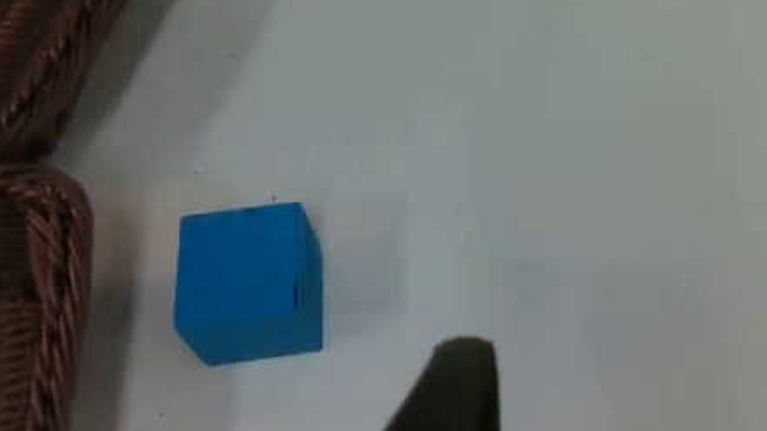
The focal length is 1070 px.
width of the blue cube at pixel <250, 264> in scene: 6.3 cm
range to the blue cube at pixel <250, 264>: 44.3 cm
